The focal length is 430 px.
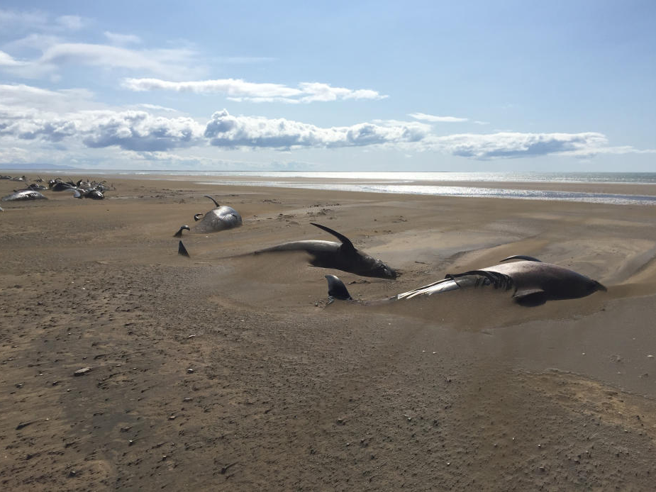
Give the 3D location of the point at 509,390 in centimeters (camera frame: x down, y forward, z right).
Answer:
(113, 333, 141)

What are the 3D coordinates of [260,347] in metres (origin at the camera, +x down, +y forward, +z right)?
(1.00, 4.23, -0.67)

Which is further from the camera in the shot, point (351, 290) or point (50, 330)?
point (351, 290)

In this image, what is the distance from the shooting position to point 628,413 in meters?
3.01

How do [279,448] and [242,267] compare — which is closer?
[279,448]

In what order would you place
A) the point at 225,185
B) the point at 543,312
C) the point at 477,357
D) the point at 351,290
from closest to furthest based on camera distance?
the point at 477,357 → the point at 543,312 → the point at 351,290 → the point at 225,185

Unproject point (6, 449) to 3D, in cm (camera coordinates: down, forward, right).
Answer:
(128, 268, -202)

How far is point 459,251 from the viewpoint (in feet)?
30.1

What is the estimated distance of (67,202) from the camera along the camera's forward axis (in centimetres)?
2072

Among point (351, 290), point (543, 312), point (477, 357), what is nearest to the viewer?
point (477, 357)

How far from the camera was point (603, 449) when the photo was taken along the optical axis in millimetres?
2627

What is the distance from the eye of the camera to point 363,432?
112 inches

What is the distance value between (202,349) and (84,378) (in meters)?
1.02

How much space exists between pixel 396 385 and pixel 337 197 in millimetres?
23271

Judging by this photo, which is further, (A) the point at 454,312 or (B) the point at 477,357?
(A) the point at 454,312

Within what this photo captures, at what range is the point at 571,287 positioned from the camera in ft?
18.8

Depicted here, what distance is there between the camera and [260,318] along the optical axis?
5085mm

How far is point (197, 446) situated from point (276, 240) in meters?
8.03

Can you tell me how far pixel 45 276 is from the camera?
6.83 m

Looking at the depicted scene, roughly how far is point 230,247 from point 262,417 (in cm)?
723

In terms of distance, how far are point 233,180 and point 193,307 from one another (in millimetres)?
61891

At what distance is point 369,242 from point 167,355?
6885mm

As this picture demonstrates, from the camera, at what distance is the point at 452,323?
4.82 metres
